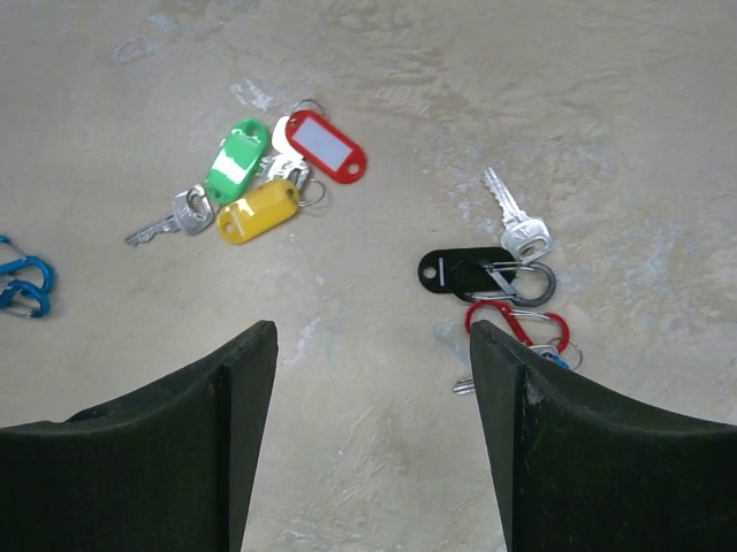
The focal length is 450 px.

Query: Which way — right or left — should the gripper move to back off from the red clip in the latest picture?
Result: Left.
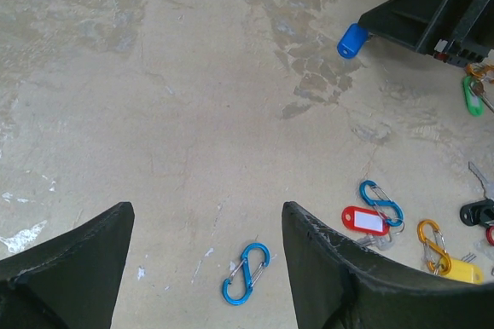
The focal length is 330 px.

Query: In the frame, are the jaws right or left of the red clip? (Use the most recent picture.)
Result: Left.
